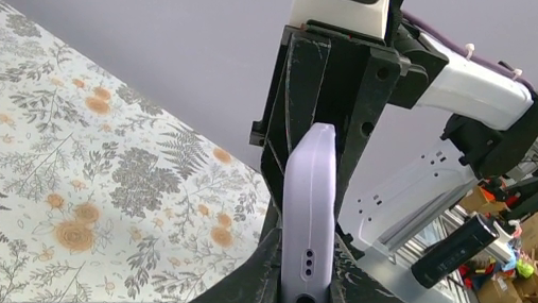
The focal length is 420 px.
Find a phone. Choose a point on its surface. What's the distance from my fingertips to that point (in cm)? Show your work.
Where the fingertips would meet: pixel (302, 240), depth ~ 14.9 cm
Phone: pixel (308, 238), depth ~ 9.7 cm
Ahead = object depth - fingertip depth = 9.7 - 14.9 = -5.2 cm
Right of the fingertips ~ 0.2 cm
Down from the fingertips ~ -0.7 cm
Distance = sqrt(ahead**2 + right**2 + down**2) = sqrt((-5.2)**2 + 0.2**2 + (-0.7)**2) = 5.3 cm
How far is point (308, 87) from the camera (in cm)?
23.6
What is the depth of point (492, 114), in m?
0.487
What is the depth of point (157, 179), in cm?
65.9
